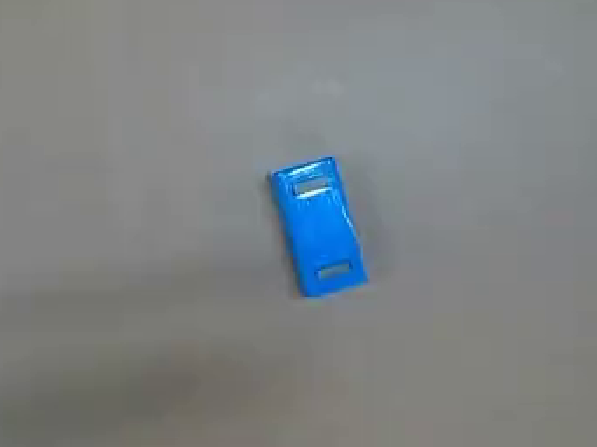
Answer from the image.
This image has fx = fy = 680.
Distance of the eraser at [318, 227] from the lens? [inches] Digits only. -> 21.7
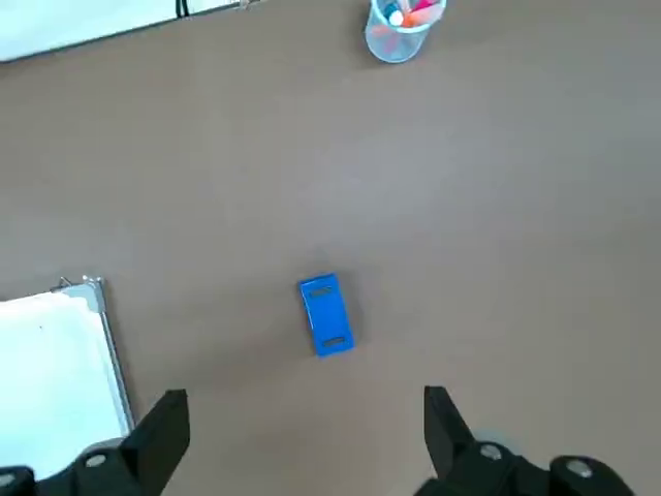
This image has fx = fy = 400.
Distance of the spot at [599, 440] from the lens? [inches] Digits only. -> 23.3
